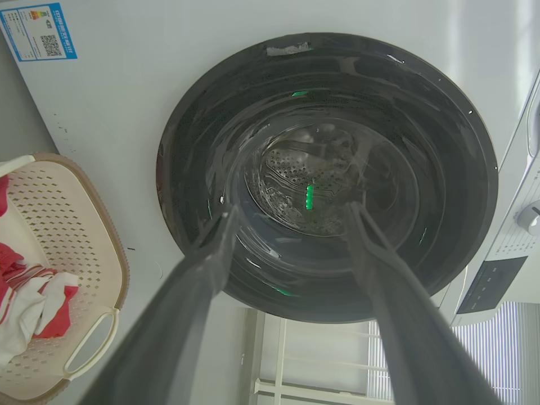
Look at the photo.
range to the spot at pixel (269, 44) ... 0.303 m
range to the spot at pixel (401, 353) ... 0.060 m
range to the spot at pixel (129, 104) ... 0.425 m
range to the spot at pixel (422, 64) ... 0.286 m
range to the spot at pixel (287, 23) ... 0.310 m
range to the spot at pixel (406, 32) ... 0.287 m
